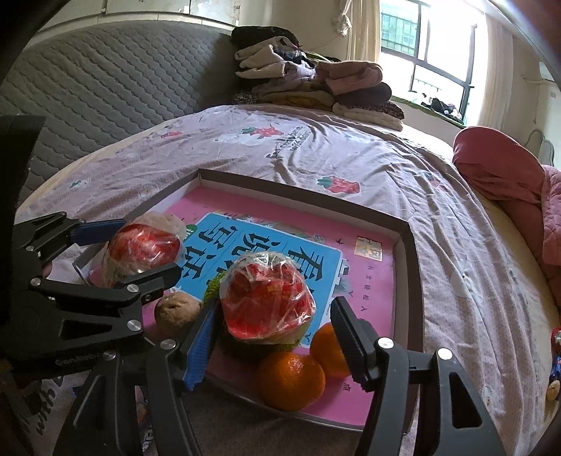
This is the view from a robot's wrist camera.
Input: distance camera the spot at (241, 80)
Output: 41.1 inches
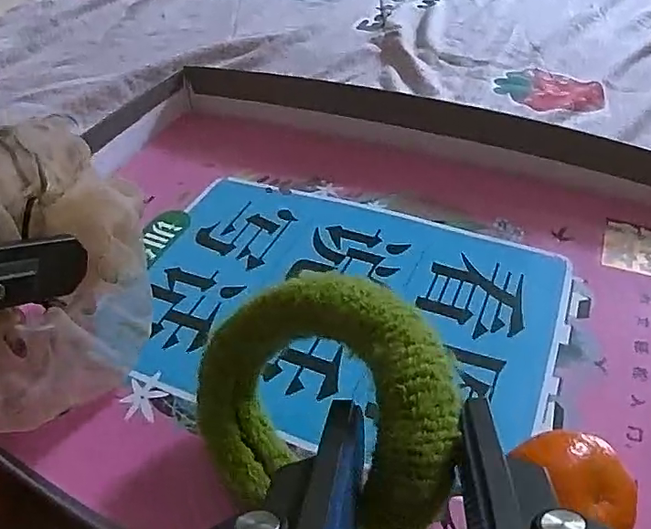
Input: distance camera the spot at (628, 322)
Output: 7.3 inches
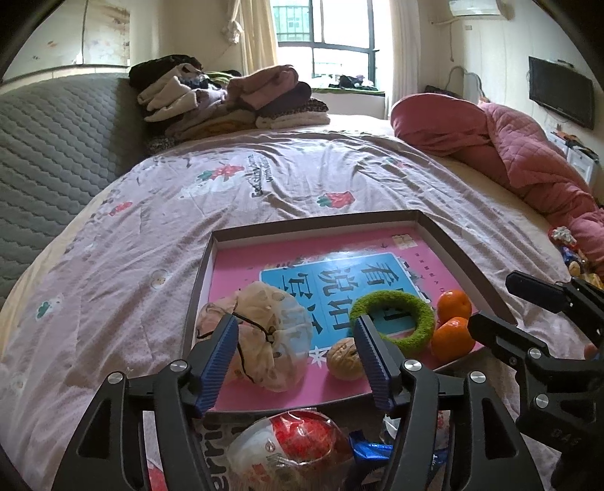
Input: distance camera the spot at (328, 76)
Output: 89.6 inches
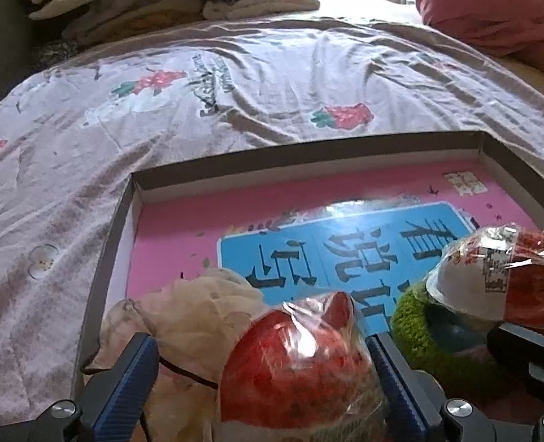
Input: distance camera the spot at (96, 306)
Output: 6.2 inches
